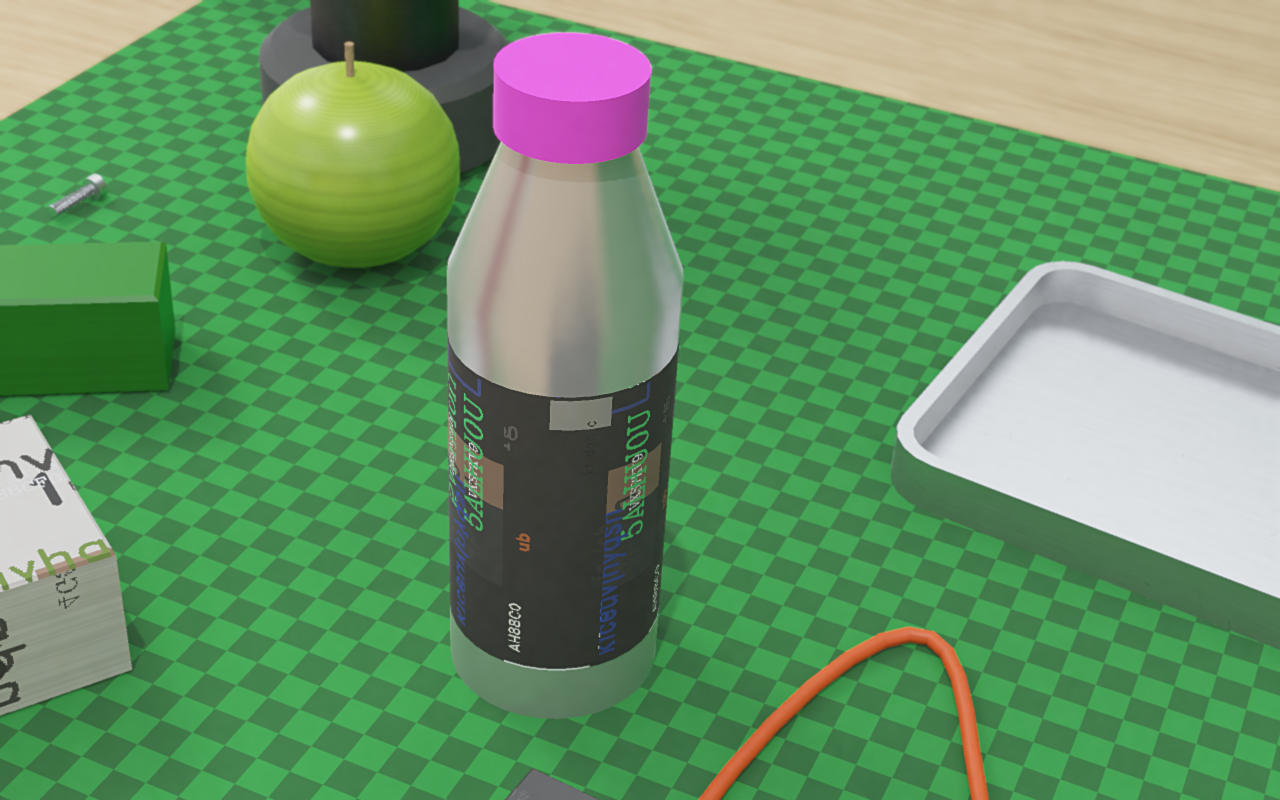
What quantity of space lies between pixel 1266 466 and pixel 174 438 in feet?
0.97

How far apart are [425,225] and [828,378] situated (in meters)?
0.13

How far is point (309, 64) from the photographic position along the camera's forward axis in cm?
61.6

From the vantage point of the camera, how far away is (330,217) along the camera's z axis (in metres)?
0.55

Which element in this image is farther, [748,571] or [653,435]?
[748,571]

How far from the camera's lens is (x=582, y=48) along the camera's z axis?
0.37m

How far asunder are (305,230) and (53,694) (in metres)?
0.18

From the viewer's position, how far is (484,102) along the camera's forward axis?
620 millimetres

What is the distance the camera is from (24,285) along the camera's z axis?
0.51 metres

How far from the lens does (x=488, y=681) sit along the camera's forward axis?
0.43 metres

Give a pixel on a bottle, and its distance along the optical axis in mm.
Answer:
(561, 387), 376 mm

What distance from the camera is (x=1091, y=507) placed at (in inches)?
19.60

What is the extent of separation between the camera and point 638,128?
36.2 centimetres

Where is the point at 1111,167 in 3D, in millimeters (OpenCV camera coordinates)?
(164, -81, 661)

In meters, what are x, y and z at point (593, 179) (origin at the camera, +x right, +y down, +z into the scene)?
(-0.009, -0.042, 0.362)

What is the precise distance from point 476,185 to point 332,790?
26.9cm

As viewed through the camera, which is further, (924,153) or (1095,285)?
(924,153)

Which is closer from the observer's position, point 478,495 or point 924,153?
point 478,495
